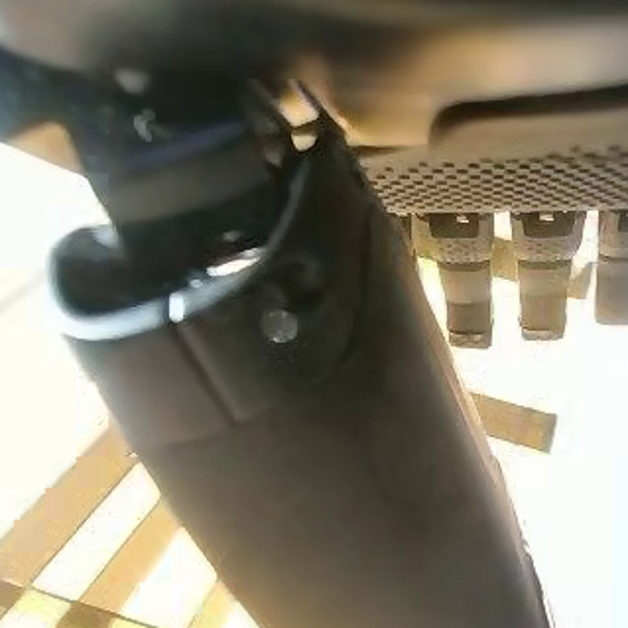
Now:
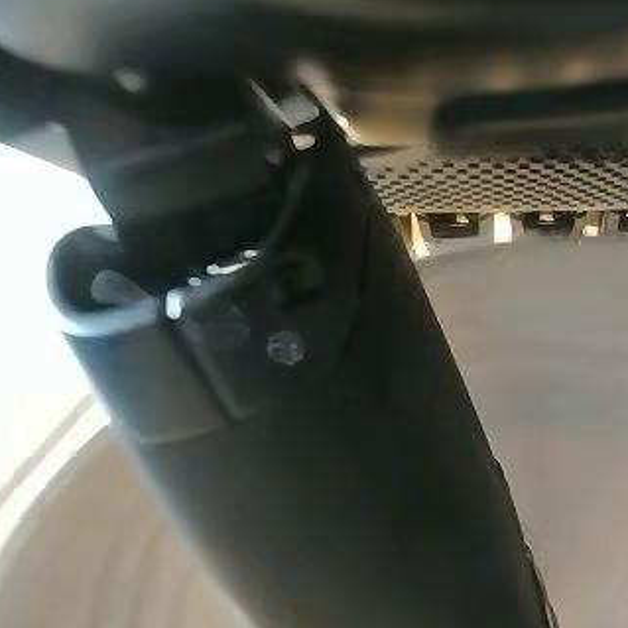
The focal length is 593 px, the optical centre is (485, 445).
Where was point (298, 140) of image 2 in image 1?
on the gripper
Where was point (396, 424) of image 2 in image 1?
on the gripper
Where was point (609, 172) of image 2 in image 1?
on the gripper
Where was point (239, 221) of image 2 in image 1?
on the gripper
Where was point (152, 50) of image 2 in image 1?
on the gripper
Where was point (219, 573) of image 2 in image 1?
on the gripper
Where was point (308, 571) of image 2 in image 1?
on the gripper
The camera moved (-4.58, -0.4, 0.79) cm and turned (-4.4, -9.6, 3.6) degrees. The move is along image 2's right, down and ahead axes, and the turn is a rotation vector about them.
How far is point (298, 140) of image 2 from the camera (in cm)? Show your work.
In image 1: it moves with the camera, so can't triangulate
Depth: about 5.2 cm
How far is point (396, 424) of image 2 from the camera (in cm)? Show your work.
In image 1: it moves with the camera, so can't triangulate
Depth: about 6.2 cm
